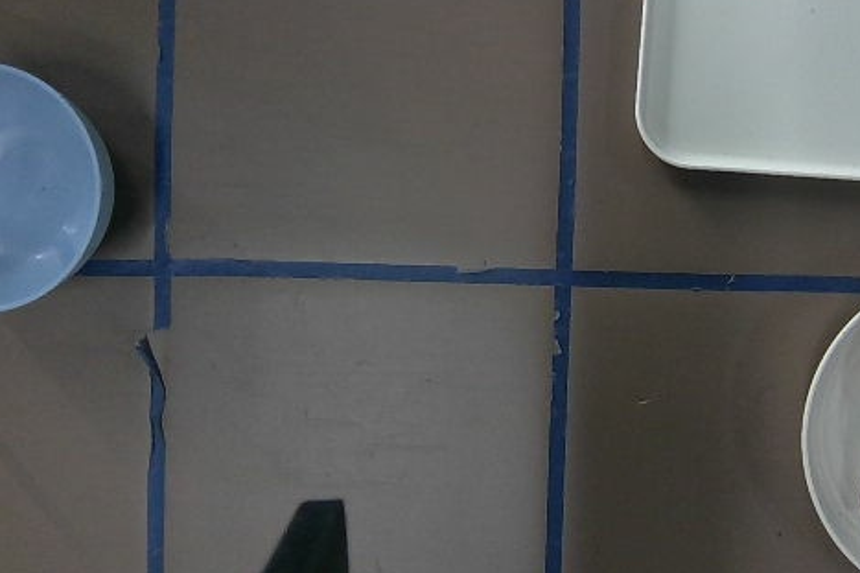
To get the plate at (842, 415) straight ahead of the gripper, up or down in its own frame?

Down

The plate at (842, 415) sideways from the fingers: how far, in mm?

171 millimetres right

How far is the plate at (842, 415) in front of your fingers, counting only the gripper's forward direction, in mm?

Approximately 336 millimetres

